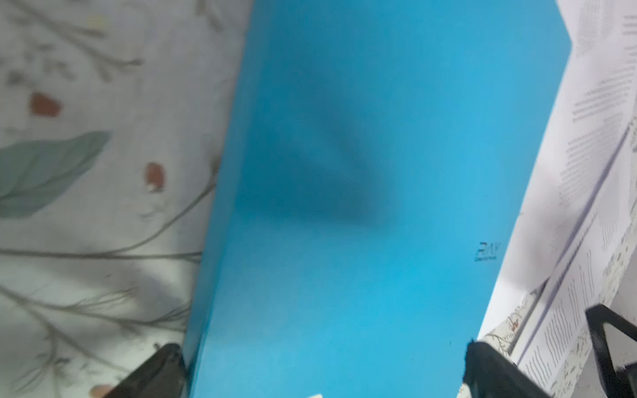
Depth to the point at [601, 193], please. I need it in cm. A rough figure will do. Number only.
35
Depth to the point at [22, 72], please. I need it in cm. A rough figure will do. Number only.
7
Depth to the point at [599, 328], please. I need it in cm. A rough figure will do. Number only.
25
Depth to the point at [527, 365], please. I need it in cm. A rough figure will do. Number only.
36
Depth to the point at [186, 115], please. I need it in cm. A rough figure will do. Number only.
9
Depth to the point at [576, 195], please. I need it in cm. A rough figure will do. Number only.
30
